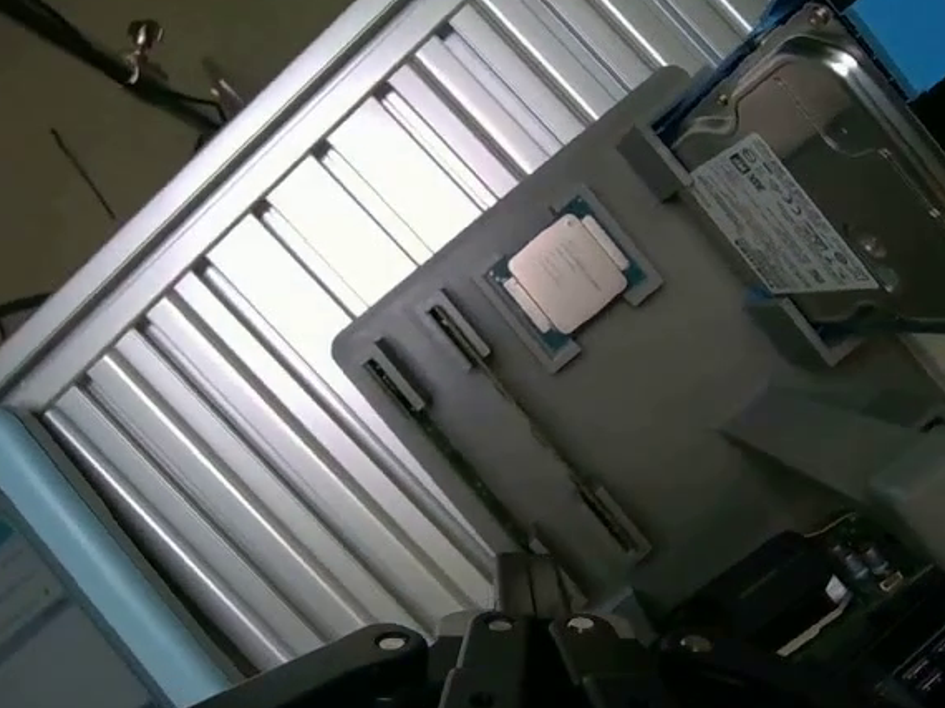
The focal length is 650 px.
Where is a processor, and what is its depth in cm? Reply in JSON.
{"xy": [566, 274], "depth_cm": 28.4}
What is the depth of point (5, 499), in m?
0.283
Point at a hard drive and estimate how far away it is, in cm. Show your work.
Location: (808, 204)
Endpoints: (736, 70), (938, 330)
Span in the image = sqrt((938 - 736)**2 + (330 - 70)**2) = 329 px
Real span ~ 9.8 cm
Distance = focal length * real span / span in the image = 650 * 9.8 / 329 = 19.4 cm
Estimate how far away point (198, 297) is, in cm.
31.0
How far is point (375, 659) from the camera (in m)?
0.096
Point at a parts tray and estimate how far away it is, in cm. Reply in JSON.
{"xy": [723, 403], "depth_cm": 29.8}
